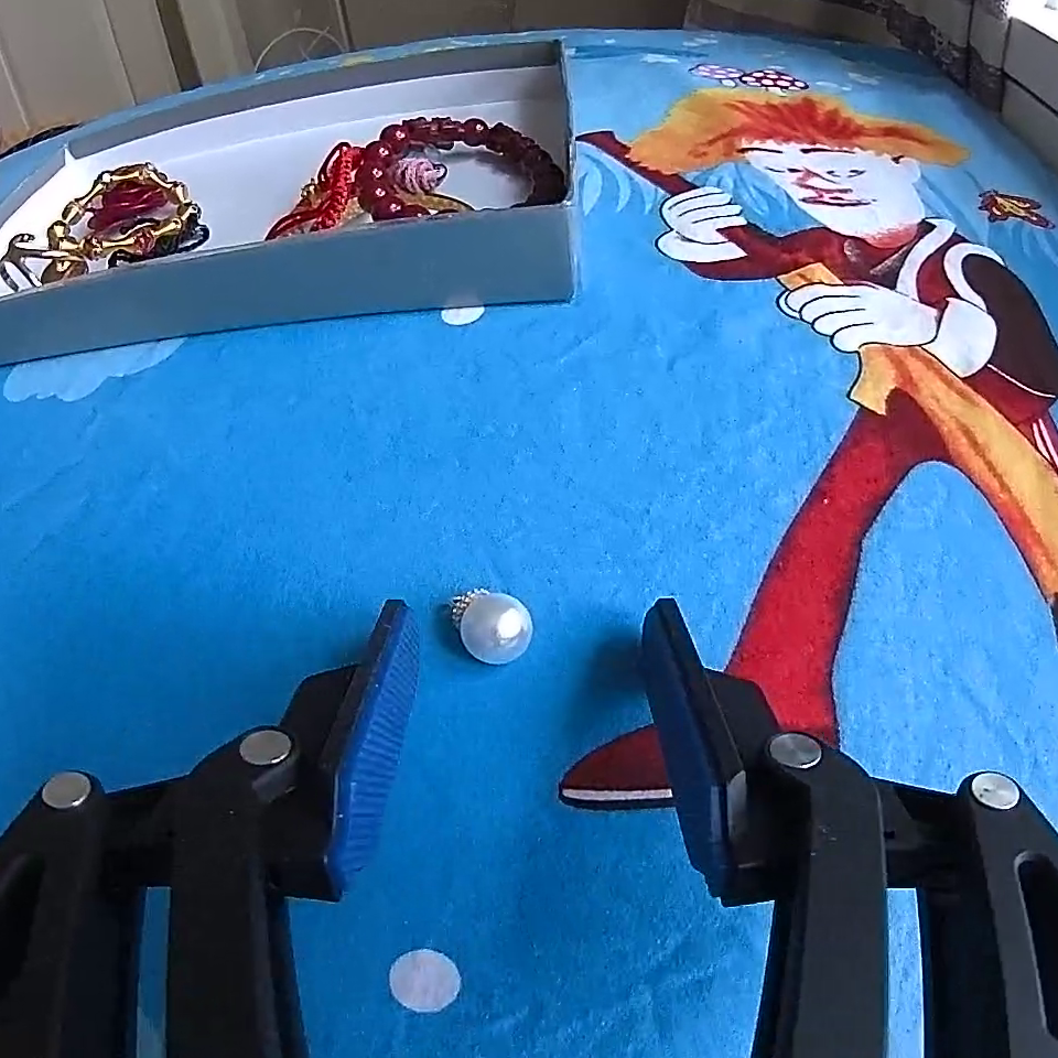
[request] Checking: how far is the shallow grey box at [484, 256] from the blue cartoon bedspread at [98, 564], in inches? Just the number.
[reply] 5.3
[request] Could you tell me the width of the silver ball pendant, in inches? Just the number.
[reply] 0.6
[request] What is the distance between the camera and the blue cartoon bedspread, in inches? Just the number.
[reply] 6.0
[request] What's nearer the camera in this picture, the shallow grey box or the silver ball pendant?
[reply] silver ball pendant
